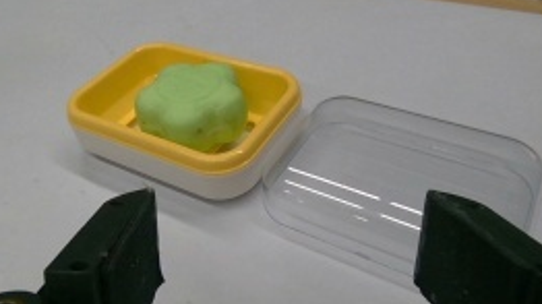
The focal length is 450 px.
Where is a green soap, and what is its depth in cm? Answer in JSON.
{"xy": [191, 106], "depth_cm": 24.6}
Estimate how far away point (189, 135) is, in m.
0.245
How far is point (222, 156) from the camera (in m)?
0.228
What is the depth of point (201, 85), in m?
0.256
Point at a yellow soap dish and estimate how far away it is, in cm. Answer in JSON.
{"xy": [218, 174], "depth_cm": 23.2}
